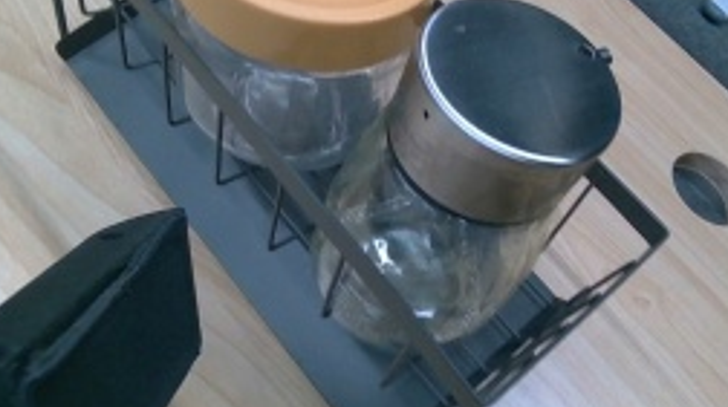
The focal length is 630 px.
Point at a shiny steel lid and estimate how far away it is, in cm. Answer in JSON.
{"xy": [507, 108], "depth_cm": 13.7}
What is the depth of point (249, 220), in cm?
26.3
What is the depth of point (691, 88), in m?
0.41
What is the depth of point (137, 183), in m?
0.27
